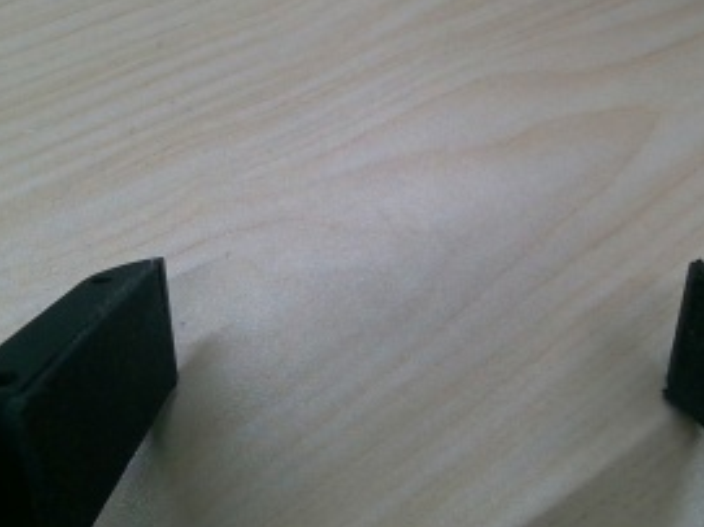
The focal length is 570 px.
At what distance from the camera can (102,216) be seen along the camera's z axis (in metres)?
0.12

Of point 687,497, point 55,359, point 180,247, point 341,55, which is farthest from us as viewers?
point 341,55

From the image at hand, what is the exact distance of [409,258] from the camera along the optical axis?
0.11 m

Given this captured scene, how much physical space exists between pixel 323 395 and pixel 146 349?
3.3cm

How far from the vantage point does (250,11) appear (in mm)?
144

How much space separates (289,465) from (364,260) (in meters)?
0.04

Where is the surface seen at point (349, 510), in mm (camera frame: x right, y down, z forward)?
(0, 40, 92)

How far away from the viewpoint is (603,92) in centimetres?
12.8

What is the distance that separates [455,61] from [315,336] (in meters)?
0.07

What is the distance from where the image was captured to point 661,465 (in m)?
0.09

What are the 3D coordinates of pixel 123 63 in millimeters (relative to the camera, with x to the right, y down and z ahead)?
(-55, -49, 138)

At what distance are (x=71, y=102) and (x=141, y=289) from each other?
7.6cm

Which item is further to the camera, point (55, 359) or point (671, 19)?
point (671, 19)

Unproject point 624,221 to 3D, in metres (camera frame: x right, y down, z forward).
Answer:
(0.056, -0.008, 0.113)

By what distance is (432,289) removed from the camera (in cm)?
10.9

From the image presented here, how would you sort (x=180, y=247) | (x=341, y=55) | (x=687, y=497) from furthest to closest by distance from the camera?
(x=341, y=55) > (x=180, y=247) > (x=687, y=497)

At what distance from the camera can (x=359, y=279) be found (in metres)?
0.11

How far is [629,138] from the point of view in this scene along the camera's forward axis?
0.12 meters

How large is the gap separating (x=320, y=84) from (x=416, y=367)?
0.07 m

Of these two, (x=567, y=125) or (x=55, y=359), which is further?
(x=567, y=125)

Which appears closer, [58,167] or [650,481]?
[650,481]

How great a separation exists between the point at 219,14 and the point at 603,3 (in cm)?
9.8

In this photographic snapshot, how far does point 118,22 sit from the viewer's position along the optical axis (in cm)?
14.5
